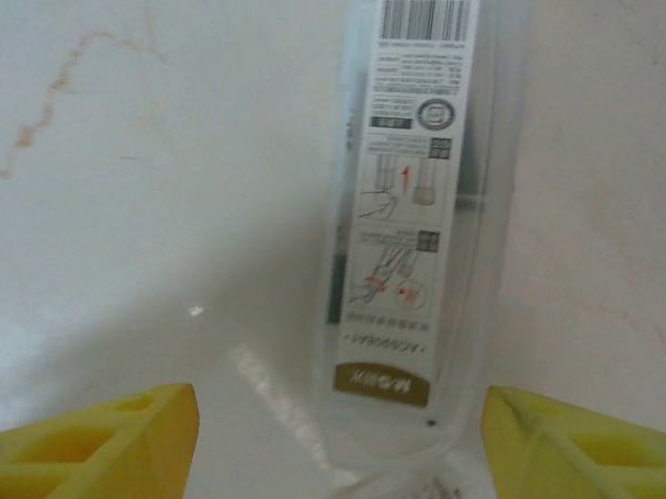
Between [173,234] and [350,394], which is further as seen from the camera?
[173,234]

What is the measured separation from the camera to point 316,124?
0.411 feet

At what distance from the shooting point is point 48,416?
0.15 m

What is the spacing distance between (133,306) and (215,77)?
7.8 cm

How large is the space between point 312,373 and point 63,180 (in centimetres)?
10.6

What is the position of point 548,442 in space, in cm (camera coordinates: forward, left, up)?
(6.7, -3.4, -3.1)

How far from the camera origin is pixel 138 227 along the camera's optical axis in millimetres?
139

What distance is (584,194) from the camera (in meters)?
0.11

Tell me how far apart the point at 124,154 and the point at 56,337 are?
2.66 inches

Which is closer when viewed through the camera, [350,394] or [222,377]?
[350,394]

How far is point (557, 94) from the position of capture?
0.11 meters

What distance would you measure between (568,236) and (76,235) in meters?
0.15

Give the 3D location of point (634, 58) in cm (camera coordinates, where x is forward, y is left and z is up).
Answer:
(10.8, -7.6, 4.8)

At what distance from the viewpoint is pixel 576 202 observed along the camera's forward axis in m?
0.11

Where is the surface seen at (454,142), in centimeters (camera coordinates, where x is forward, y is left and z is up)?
(9.9, -2.8, 2.5)

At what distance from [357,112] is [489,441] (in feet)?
0.27

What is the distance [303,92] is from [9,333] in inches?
5.22

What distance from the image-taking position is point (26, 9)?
0.14m

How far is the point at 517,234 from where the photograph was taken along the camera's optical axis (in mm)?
116

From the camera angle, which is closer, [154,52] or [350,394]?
[350,394]

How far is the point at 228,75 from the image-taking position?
5.13 inches
